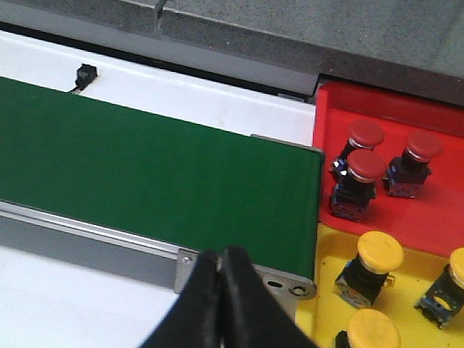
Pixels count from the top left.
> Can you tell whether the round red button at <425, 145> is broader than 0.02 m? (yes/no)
Yes
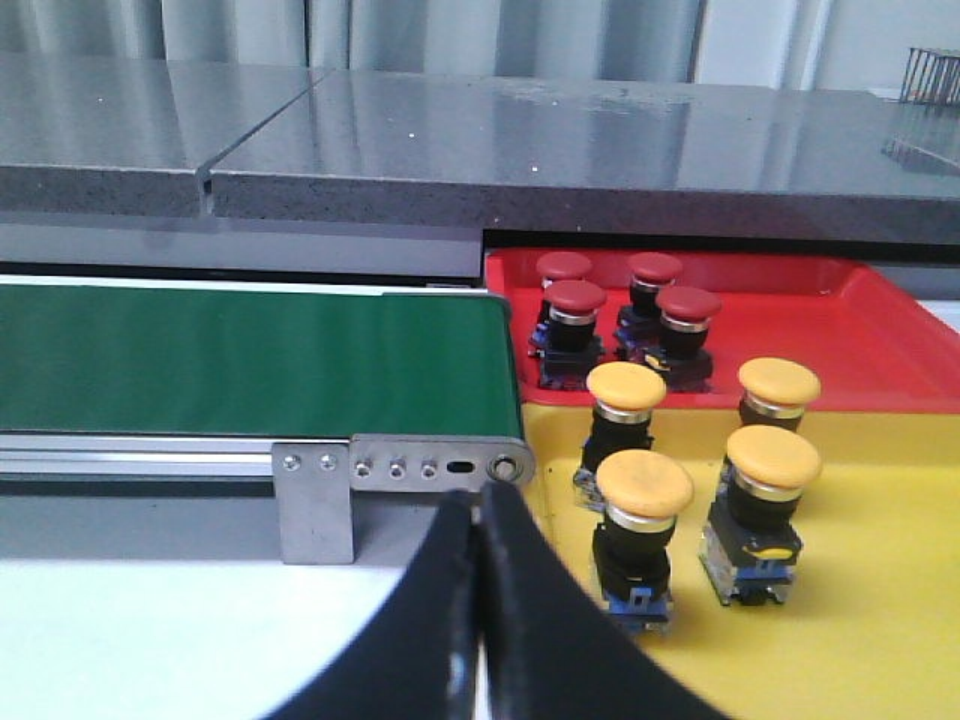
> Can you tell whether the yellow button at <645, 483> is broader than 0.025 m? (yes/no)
Yes
